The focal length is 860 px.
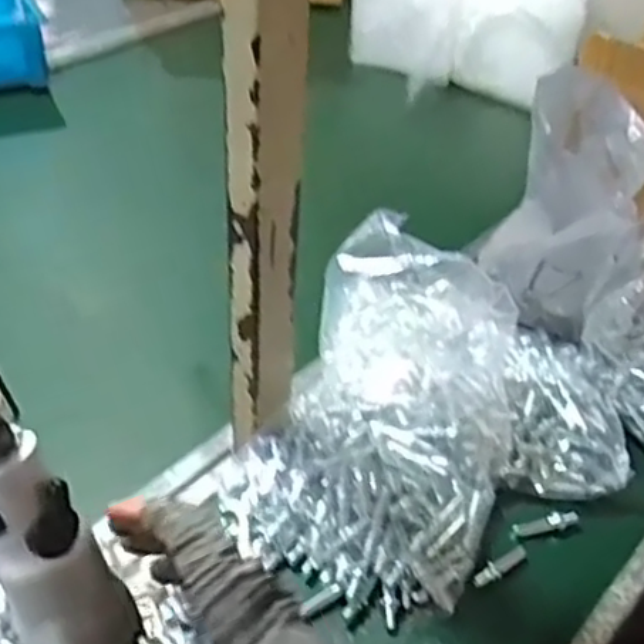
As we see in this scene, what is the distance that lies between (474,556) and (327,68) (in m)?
0.834

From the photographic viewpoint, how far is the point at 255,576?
1.369 feet

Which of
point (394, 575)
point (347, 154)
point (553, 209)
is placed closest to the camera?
point (394, 575)

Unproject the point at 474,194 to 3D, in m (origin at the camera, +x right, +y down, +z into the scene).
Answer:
(0.194, -0.163, 1.090)

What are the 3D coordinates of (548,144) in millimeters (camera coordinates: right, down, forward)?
(185, -145, 696)

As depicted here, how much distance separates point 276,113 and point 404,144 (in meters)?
0.720

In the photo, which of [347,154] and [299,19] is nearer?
[299,19]

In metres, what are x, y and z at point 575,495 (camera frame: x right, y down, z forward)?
(0.196, 0.134, 0.648)

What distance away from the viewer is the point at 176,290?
876 millimetres

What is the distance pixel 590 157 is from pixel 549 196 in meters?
0.048

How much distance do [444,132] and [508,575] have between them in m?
0.680

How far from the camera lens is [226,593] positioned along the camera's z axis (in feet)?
1.330

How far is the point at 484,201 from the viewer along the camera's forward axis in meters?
1.080

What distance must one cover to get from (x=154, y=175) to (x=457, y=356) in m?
0.449

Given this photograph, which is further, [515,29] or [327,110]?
[327,110]

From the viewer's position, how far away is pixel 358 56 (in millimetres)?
1215

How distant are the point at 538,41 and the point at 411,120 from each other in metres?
0.195

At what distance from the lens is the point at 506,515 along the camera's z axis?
643 millimetres

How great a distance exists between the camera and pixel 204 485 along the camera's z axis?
645 millimetres

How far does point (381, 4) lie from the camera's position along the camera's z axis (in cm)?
113.8

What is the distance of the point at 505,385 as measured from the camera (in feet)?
2.296

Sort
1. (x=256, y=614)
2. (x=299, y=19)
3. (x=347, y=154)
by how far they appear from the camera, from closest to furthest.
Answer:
(x=256, y=614) < (x=299, y=19) < (x=347, y=154)

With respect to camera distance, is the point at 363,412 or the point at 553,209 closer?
the point at 363,412
